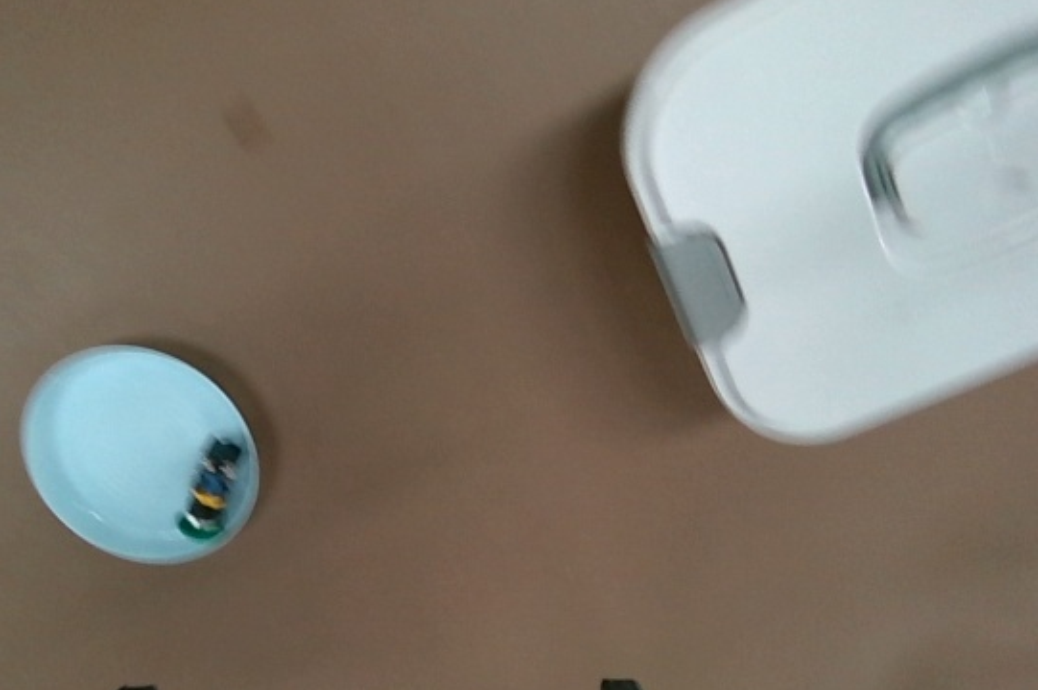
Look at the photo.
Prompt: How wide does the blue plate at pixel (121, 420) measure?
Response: 191 mm

